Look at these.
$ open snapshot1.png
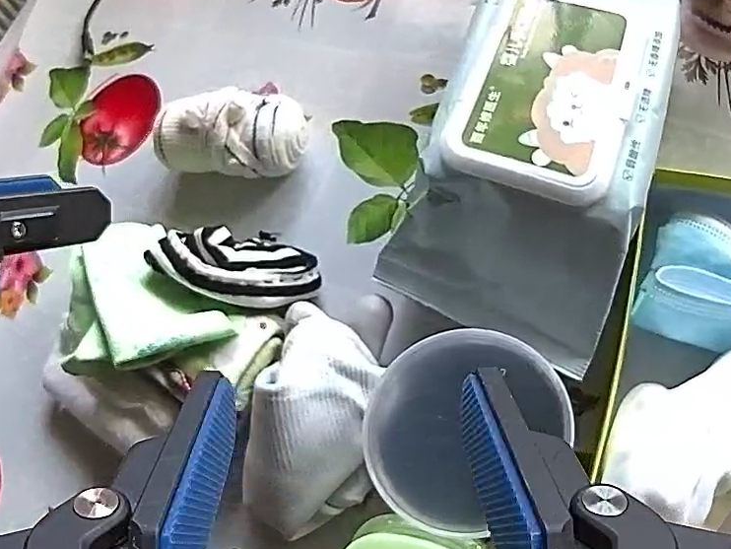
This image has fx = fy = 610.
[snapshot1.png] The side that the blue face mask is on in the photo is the right.
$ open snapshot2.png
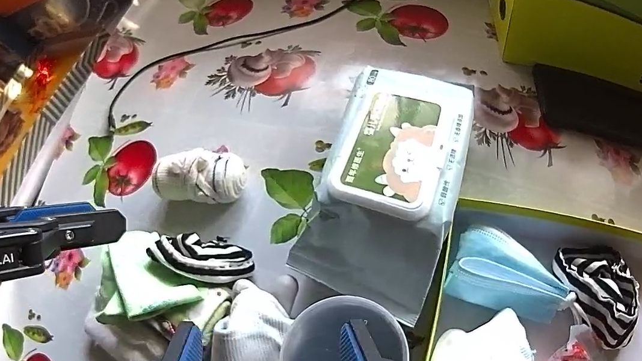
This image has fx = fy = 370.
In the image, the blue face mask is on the right.
